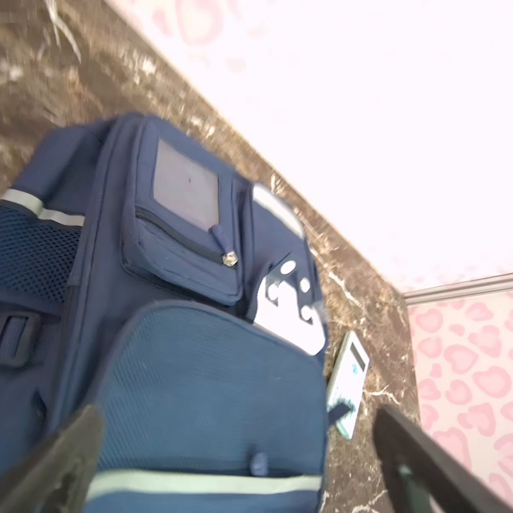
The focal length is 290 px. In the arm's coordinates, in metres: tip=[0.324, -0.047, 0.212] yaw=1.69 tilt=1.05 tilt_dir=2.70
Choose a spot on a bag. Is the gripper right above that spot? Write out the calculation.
Bag: pixel (144, 269)
Going straight down, the gripper lands at: (109, 401)
Gap right in the image ≈ 0.016 m
Gap up in the image ≈ 0.080 m
Image right, in the arm's axes = (cos(yaw), sin(yaw)) = (cos(1.69), sin(1.69)) = (-0.119, 0.993)
Image up, in the arm's axes = (-sin(yaw), cos(yaw)) = (-0.993, -0.119)
Move = gap right × image right + gap up × image up = 0.016 × (-0.119, 0.993) + 0.080 × (-0.993, -0.119) = (-0.081, 0.006) m
New position = tip + move = (0.324, -0.047) + (-0.081, 0.006) = (0.243, -0.041) m
Length of the move = √((-0.081)² + 0.006²) = 0.081 m
Lined up (within 0.02 m)? 0.081 ≥ 0.02, so no
